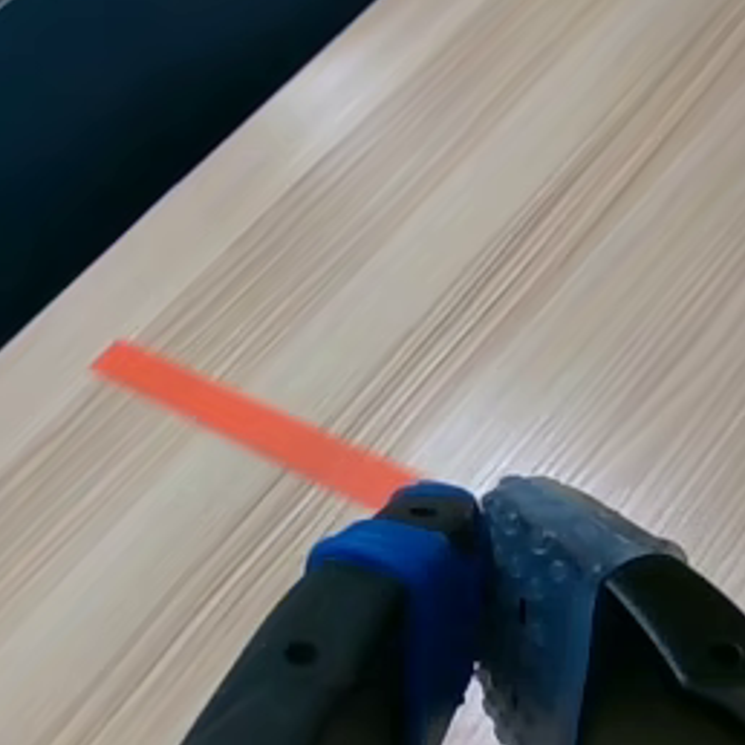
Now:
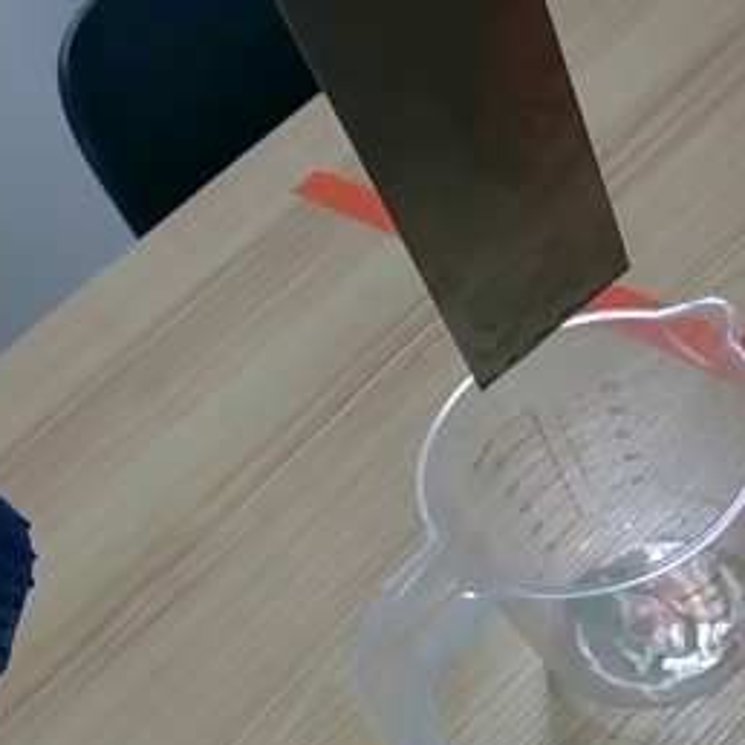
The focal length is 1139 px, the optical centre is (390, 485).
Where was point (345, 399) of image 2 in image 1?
[153, 660]
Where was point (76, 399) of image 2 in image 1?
out of view
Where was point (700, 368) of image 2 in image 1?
hidden
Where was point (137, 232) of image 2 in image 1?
out of view
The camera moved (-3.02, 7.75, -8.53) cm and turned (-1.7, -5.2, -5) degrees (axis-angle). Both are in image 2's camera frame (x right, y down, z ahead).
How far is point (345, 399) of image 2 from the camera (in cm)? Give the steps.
Match in image 1: (153, 660)
Lens distortion: small
Corrected for the turn = (153, 660) rotated by (1.7, 5.2, 5) degrees = (247, 607)
Shift in y = 607 - 399 = 208 px
Pixels from centre = 607 - 485 = 122 px
Depth = (focal length · move down - pixels from centre · move ahead) / shift = (1139 · 7.75 - 122 · (-8.53)) / 208 = (8827.25 - (-1040.66)) / 208 = 9867.91 / 208 = 47.4 cm
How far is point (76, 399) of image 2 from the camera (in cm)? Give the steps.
Match in image 1: out of view, so can't triangulate
Depth by eye ≈ 55.0 cm
